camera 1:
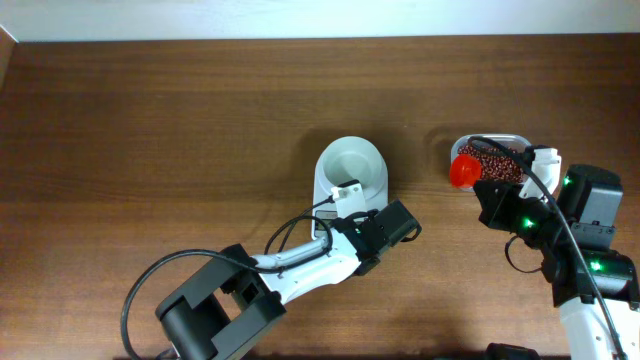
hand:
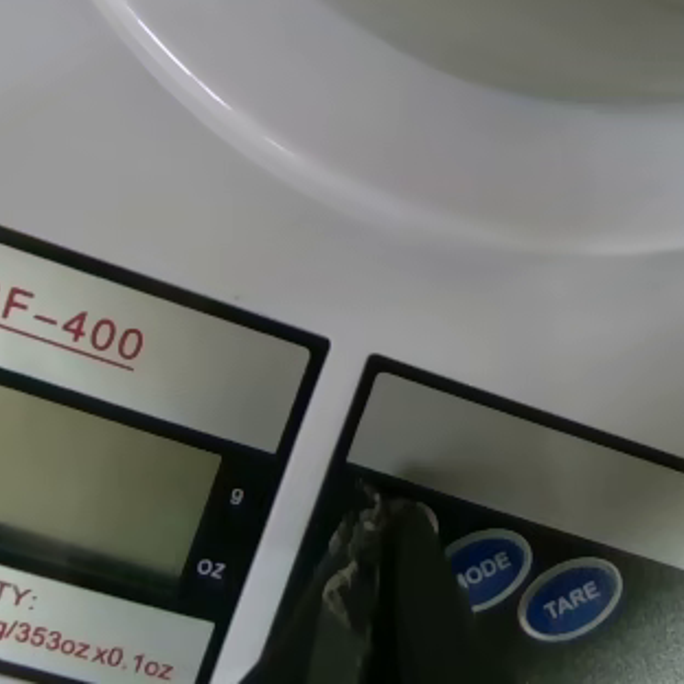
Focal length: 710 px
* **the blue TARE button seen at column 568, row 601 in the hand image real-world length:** 0.016 m
